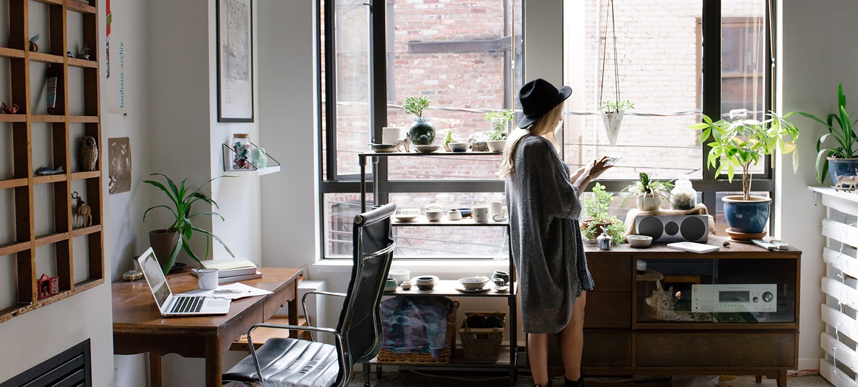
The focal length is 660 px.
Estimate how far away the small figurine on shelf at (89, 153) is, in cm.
188.2
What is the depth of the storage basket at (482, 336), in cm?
351.6
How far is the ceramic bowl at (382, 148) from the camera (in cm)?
347.9
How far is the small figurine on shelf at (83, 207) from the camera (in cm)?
186.8
